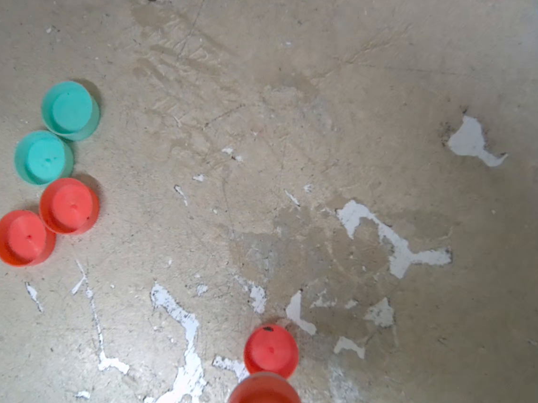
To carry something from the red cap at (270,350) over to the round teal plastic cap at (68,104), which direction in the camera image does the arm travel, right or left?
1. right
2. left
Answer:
2
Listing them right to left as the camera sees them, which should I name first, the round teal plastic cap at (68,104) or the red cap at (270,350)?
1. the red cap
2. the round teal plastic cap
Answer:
1
